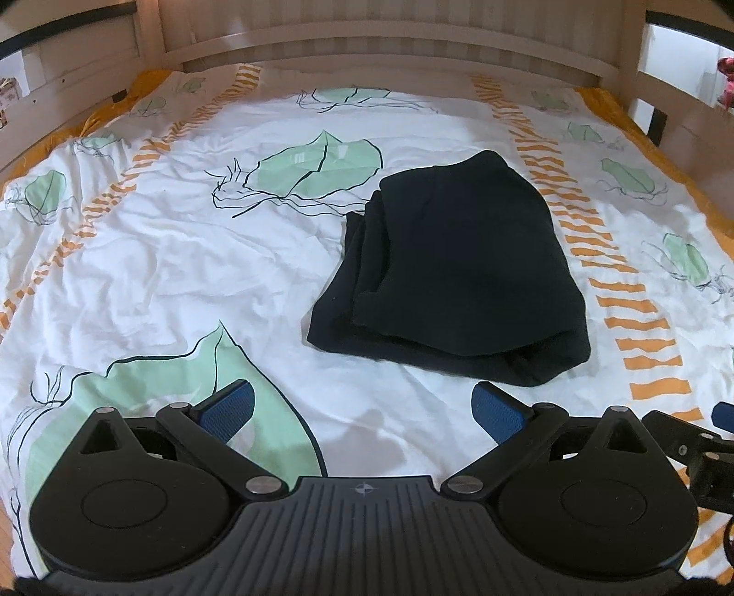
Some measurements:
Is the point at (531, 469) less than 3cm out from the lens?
No.
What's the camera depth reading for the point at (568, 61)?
83.8cm.
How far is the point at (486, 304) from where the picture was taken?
23.6cm.
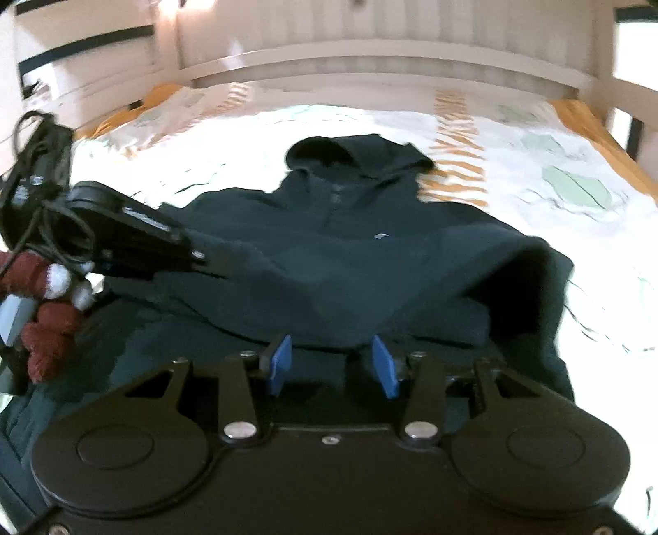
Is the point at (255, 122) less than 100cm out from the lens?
Yes.
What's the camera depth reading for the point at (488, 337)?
17.2cm.
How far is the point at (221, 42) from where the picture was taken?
106.0cm.
